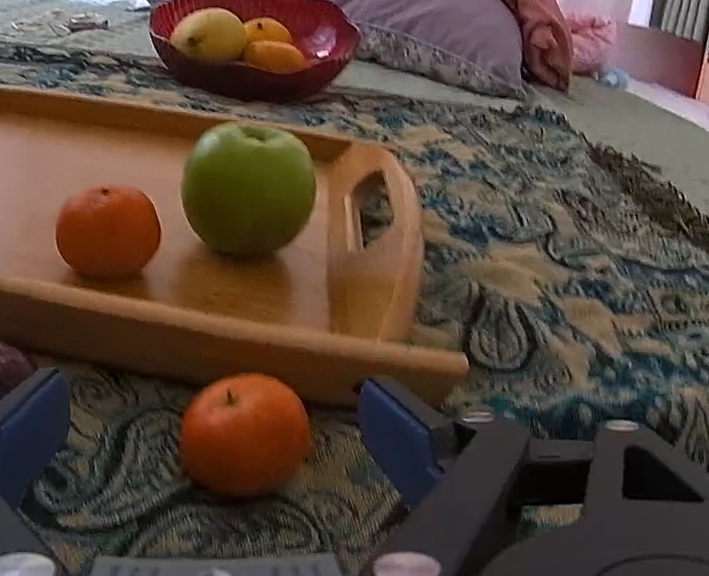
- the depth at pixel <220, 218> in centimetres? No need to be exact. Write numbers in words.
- twenty-six centimetres
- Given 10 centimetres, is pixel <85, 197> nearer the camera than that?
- no
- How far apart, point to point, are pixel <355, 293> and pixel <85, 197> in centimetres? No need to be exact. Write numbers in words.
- eleven centimetres
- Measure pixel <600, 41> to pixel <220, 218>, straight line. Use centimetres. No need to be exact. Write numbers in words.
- one hundred thirty-eight centimetres
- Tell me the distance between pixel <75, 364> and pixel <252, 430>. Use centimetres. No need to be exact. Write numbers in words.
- eight centimetres
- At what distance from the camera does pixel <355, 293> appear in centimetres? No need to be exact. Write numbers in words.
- twenty-six centimetres
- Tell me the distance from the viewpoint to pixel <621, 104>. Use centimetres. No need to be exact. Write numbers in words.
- one hundred ten centimetres
